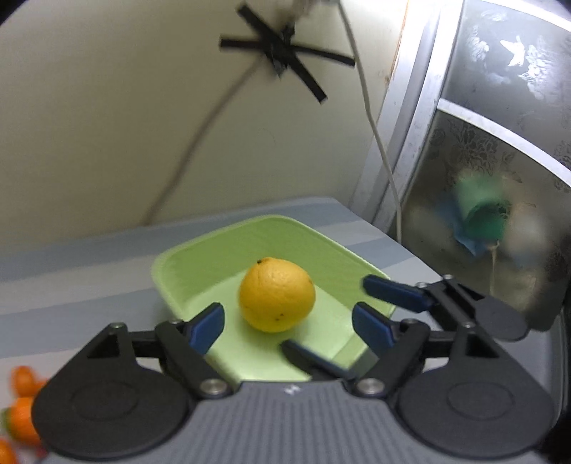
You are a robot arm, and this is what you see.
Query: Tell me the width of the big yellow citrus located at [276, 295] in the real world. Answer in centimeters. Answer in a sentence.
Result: For the big yellow citrus located at [276, 295], the width is 6.3 cm.
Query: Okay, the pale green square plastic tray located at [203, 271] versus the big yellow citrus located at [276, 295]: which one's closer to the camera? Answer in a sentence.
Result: Of the pale green square plastic tray located at [203, 271] and the big yellow citrus located at [276, 295], the one in front from the camera's view is the big yellow citrus.
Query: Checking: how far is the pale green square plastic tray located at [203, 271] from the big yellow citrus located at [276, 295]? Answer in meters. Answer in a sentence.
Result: The vector from the pale green square plastic tray located at [203, 271] to the big yellow citrus located at [276, 295] has a length of 0.091 m.
